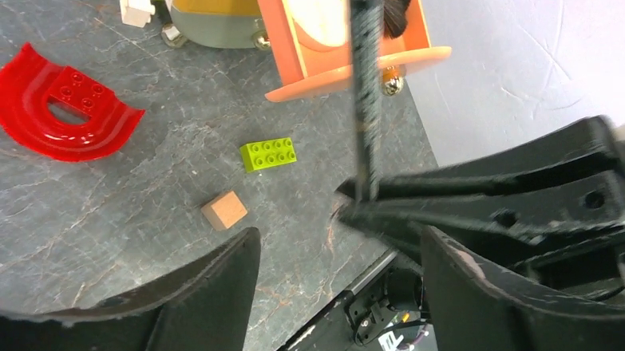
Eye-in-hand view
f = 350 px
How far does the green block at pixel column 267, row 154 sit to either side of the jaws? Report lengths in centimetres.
Centering the tool tip on the green block at pixel column 267, row 154 calls for a sideways translation of 8.9 cm to the left.
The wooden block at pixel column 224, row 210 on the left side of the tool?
Yes
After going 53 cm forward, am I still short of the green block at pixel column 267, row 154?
No
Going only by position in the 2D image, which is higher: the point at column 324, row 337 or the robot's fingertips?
In the 2D image, the robot's fingertips appear higher than the point at column 324, row 337.
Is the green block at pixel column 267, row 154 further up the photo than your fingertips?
Yes.
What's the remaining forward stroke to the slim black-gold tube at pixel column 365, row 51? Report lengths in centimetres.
In the pointing direction, the distance still to close between the jaws and the slim black-gold tube at pixel column 365, row 51 is 2.9 cm.
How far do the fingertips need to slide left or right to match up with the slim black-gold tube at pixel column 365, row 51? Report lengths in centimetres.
The side-to-side move that centers the gripper on the slim black-gold tube at pixel column 365, row 51 is 0.9 cm to the right.
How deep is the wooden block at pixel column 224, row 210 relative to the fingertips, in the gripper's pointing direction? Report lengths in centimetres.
Along the tool axis, the wooden block at pixel column 224, row 210 sits beyond the tool tip by 13.1 cm.
